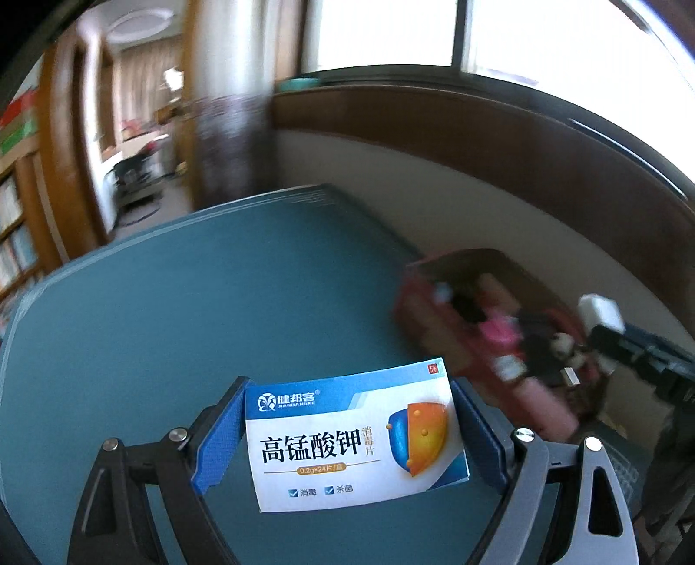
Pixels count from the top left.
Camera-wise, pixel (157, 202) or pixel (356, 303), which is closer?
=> Pixel (356, 303).
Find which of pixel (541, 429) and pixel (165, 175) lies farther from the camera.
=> Pixel (165, 175).
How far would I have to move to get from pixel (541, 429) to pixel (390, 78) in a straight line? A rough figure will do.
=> 25 inches.
